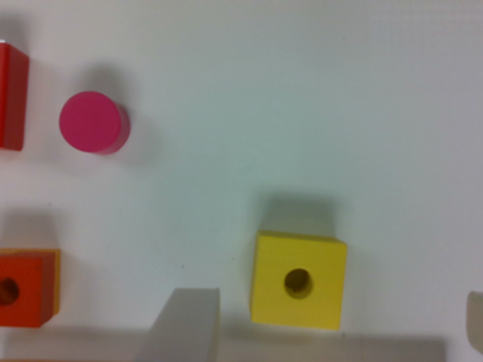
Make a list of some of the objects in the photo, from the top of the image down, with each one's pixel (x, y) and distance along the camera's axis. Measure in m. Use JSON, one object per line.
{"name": "red cube block", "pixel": [14, 65], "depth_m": 0.265}
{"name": "pink cylinder", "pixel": [88, 121], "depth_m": 0.253}
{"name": "yellow cube block", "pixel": [298, 279], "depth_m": 0.262}
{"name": "orange block", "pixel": [29, 279], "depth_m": 0.244}

